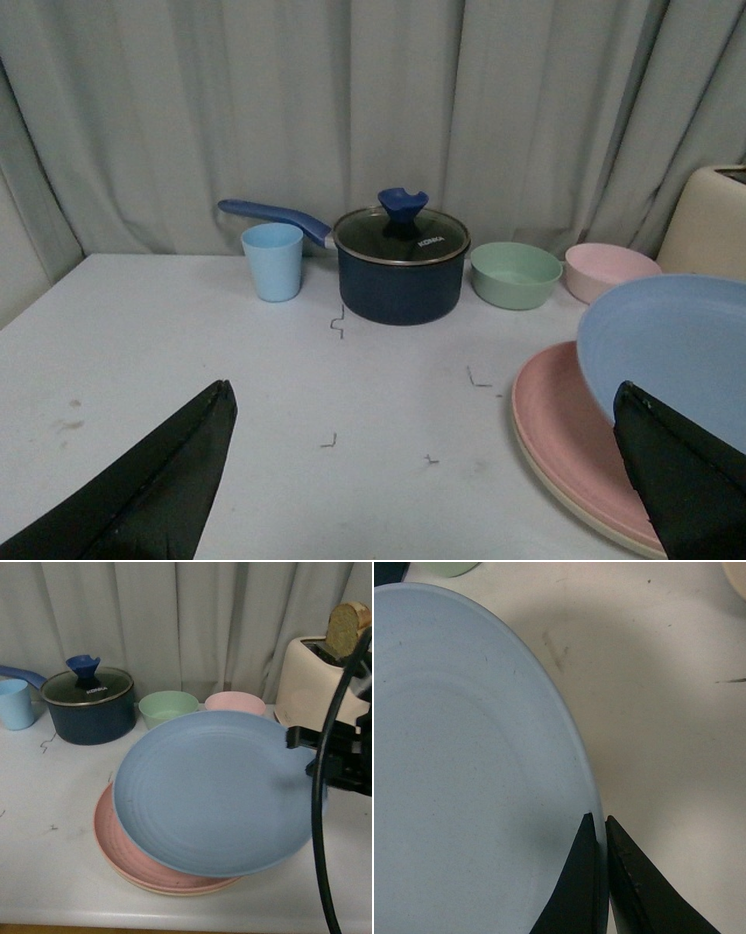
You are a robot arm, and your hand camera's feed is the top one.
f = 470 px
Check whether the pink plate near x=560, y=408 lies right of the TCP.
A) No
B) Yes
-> B
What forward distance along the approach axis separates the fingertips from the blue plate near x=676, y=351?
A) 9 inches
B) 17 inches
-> A
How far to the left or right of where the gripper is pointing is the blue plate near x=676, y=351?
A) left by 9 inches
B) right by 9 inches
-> B
